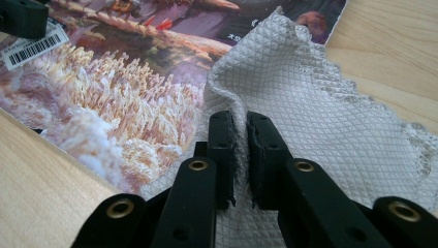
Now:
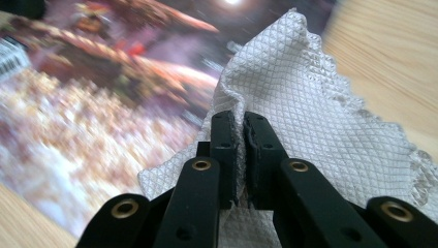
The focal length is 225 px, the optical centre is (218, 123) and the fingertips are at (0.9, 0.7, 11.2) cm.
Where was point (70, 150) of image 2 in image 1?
[107, 112]
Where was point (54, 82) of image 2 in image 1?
[91, 54]
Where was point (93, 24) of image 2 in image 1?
[126, 6]
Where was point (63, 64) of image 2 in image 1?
[99, 39]
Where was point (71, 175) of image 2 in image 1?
[109, 134]
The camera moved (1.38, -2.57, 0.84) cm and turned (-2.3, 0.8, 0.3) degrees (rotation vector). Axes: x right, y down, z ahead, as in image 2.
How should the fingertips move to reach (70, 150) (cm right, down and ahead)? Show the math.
Match in image 1: (107, 112)
Lens distortion: small
Without the rotation = (107, 112) rotated by (2.3, -0.8, -0.3) degrees = (103, 103)
Shift in y = 103 - 150 = -47 px
Pixels from centre = 103 - 123 = -20 px
Depth = (focal length * move down - pixels from centre * move ahead) / shift = (225 * (-2.57) - (-20) * 0.84) / (-47) = (-578.25 - (-16.8)) / (-47) = -561.45 / (-47) = 11.9 cm
Right of the camera = (x - centre x) * depth / focal length = (70 - 218) * 11.9 / 225 = -7.8 cm
Down from the camera = (y - centre y) * depth / focal length = (150 - 123) * 11.9 / 225 = 1.4 cm
Offset = (right, down, depth) - fingertips = (-7.8, 1.4, 11.9) - (0.9, 0.7, 11.2) = (-8.7, 0.7, 0.7) cm
Between the fingers? no
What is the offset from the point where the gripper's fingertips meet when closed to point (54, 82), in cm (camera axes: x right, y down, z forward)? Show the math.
Match in image 1: (91, 54)
Lens distortion: small
Without the rotation = (91, 54) rotated by (2.3, -0.8, -0.3) degrees = (85, 44)
Shift in y = 44 - 82 = -38 px
Pixels from centre = 44 - 123 = -79 px
Depth = (focal length * move down - pixels from centre * move ahead) / shift = (225 * (-2.57) - (-79) * 0.84) / (-38) = (-578.25 - (-66.36)) / (-38) = -511.89 / (-38) = 13.5 cm
Right of the camera ~ -10.0 cm
Down from the camera ~ -2.5 cm
Offset = (right, down, depth) - fingertips = (-10.0, -2.5, 13.5) - (0.9, 0.7, 11.2) = (-10.9, -3.2, 2.3) cm
Between the fingers? no
